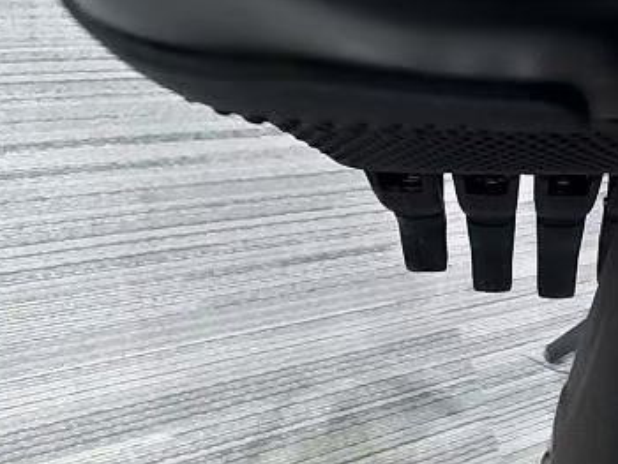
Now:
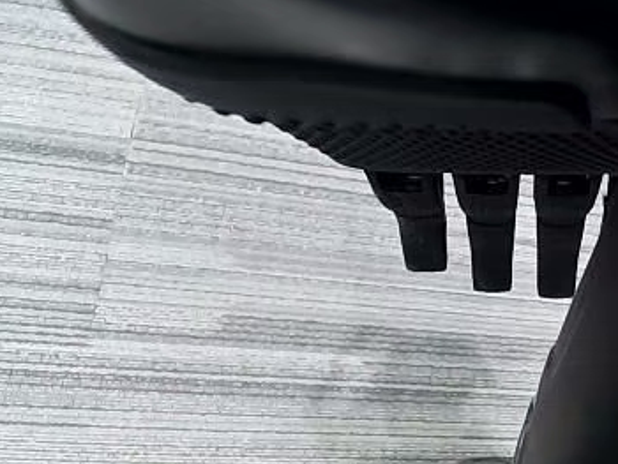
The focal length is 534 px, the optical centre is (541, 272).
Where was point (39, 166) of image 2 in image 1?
out of view
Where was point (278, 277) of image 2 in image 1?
[41, 378]
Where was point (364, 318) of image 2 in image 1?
[160, 389]
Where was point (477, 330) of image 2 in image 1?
[296, 360]
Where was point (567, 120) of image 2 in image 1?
on the gripper
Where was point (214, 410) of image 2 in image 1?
out of view
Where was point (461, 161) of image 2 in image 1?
on the gripper
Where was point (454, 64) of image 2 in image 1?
on the gripper
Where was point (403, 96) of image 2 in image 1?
on the gripper
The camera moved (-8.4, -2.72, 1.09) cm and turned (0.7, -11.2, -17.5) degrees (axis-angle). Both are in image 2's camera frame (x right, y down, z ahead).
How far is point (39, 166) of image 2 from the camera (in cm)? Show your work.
Match in image 1: out of view, so can't triangulate
Depth by eye ≈ 47.8 cm
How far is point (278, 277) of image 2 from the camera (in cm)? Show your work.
Match in image 1: (41, 378)
Lens distortion: small
Without the rotation = (41, 378) rotated by (-0.7, 11.2, 17.5) degrees = (199, 250)
Parallax in x = 199 − 278 = -79 px
Pixels from centre = 199 − 541 = -342 px
Depth = (focal length × move right − pixels from centre × move ahead) / parallax = (534 × (-8.4) − (-342) × 1.09) / (-79) = (-4485.6 − (-372.78)) / (-79) = -4112.82 / (-79) = 52.1 cm
